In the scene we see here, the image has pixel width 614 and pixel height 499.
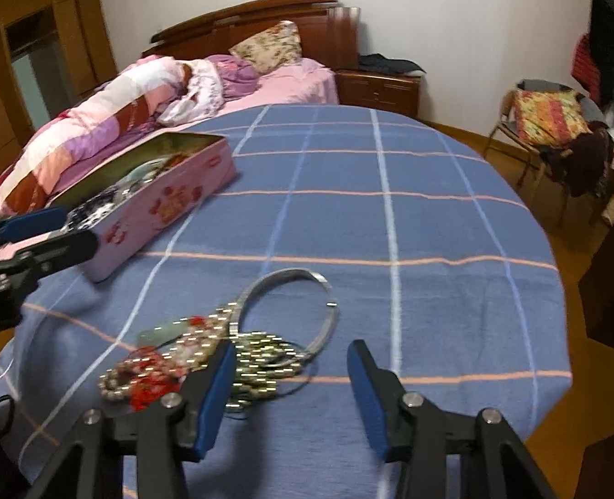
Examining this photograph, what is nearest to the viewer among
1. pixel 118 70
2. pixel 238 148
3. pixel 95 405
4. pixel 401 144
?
pixel 95 405

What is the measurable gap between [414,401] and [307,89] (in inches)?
58.56

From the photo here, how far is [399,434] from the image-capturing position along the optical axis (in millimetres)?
61

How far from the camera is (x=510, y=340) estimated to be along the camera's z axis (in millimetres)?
131

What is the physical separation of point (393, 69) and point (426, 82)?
0.385m

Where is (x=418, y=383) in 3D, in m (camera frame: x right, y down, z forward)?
(0.059, 0.067, 0.124)

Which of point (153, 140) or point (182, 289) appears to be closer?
point (182, 289)

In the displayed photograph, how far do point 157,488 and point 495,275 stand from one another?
8.51 inches

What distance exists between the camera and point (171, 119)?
959mm

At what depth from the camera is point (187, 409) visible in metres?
0.067

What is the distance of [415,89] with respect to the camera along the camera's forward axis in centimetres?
139.0

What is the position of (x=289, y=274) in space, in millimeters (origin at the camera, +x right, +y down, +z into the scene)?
(-12, 17, 193)

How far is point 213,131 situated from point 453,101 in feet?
6.501

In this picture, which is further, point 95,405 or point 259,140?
point 259,140

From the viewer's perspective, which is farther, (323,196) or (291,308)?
(323,196)

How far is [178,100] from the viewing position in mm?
969

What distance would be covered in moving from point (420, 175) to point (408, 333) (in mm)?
189

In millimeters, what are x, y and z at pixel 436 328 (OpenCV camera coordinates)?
(77, 45, 149)

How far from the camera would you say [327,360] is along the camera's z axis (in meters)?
0.144

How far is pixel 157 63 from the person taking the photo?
883 millimetres

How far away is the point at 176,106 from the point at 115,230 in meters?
1.020

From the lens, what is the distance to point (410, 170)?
283 mm

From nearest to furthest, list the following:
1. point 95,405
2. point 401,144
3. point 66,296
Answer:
1. point 95,405
2. point 66,296
3. point 401,144
